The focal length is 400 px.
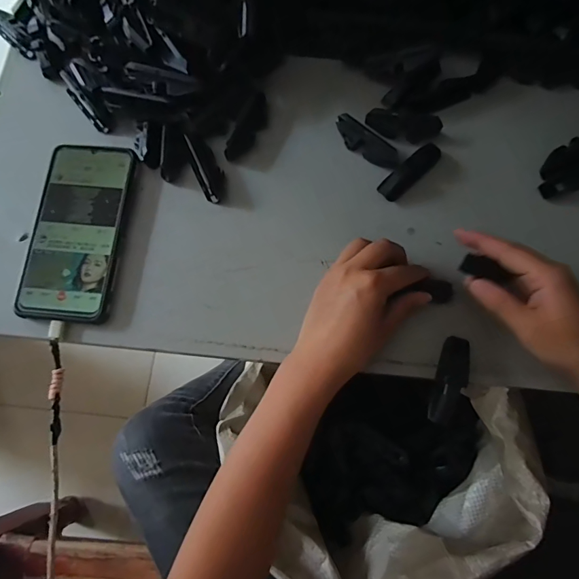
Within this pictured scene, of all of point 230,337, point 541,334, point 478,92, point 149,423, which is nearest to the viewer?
point 541,334

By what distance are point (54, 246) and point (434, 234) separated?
0.35 m

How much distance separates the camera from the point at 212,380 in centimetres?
62.7

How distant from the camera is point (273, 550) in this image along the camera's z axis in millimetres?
395

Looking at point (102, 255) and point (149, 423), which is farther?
point (149, 423)

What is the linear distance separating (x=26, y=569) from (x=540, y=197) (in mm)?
781

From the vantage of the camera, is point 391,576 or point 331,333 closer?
point 331,333

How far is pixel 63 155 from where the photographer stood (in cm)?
40.3

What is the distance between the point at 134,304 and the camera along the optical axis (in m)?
0.37

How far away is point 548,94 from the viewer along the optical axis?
41.4 cm

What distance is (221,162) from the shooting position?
40.8 centimetres

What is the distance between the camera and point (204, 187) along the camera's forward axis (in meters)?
0.40

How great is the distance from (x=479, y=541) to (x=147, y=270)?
43.0cm

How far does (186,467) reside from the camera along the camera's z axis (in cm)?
48.2

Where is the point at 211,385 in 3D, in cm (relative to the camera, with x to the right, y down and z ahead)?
(-11.8, 14.7, 61.4)

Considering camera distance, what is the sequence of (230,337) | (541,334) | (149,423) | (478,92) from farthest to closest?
(149,423) → (478,92) → (230,337) → (541,334)

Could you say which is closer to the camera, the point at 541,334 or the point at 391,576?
the point at 541,334

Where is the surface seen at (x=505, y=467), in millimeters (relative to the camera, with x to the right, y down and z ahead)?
(214, 177, 380)

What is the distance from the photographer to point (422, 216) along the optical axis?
1.257 ft

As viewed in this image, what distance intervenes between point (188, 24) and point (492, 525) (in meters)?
0.58

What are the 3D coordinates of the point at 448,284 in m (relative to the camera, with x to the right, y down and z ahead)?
(0.143, -0.004, 0.358)

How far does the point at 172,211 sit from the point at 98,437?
26.51 inches

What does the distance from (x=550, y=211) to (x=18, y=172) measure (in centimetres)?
52.4
